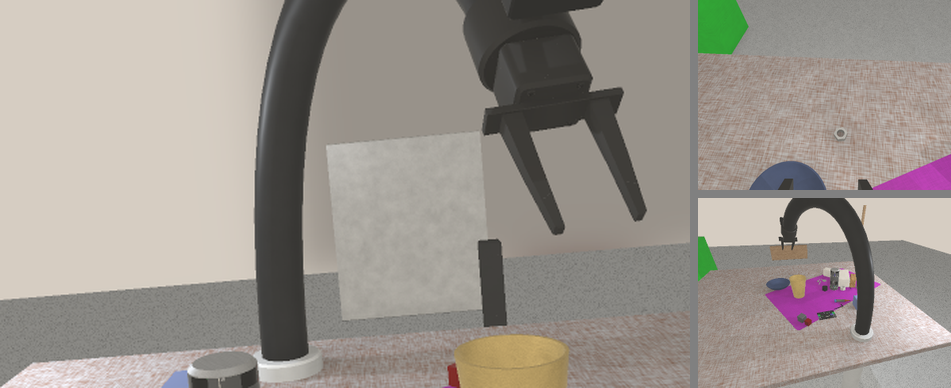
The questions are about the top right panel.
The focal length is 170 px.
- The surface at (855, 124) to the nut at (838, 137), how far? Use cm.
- 5.5 centimetres
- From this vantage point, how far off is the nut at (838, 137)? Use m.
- 0.365 metres
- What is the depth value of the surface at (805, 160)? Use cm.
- 35.7 centimetres
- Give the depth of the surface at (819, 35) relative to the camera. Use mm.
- 1741 millimetres
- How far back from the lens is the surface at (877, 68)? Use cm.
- 48.6 centimetres
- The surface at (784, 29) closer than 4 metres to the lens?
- yes
